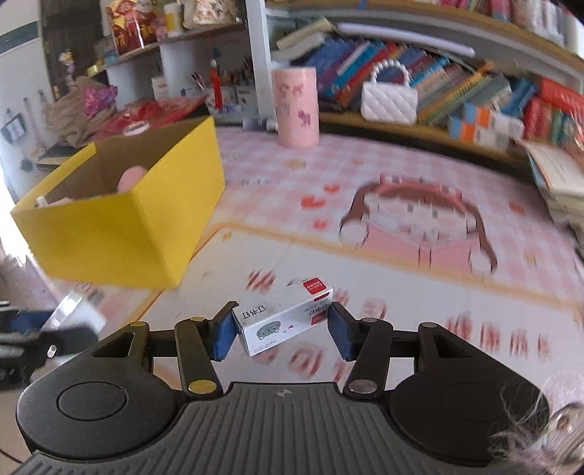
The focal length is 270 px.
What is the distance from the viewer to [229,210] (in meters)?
0.37

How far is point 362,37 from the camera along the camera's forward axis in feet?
1.56

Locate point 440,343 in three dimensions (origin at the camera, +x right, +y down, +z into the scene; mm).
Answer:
(53, 34, 76)

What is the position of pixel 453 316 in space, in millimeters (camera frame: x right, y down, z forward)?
(161, 69, 213)

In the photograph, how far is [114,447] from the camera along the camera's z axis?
3.2 centimetres

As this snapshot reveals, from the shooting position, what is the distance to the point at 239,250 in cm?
30.5

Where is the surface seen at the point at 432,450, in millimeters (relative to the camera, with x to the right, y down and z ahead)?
(28, 38, 33)

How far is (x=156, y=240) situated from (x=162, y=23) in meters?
0.89

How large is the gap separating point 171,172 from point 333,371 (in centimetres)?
23.2

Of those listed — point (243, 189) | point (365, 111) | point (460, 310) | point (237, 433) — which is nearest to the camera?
point (237, 433)

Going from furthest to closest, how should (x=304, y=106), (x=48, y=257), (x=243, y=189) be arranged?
(x=304, y=106), (x=243, y=189), (x=48, y=257)

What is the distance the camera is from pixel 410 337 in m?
0.09

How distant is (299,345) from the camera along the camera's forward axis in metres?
0.21

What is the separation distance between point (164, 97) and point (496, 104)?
1.02 meters

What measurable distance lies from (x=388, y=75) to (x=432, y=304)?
50.9 centimetres

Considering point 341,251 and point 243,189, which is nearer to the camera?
point 341,251

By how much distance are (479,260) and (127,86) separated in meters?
1.35

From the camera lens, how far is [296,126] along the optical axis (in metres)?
0.49

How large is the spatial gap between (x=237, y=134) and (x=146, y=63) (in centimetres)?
84.8

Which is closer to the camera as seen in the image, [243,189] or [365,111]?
[243,189]

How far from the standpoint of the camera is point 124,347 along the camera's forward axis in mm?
74

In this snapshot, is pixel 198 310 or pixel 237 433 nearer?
pixel 237 433

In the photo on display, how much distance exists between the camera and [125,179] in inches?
12.06
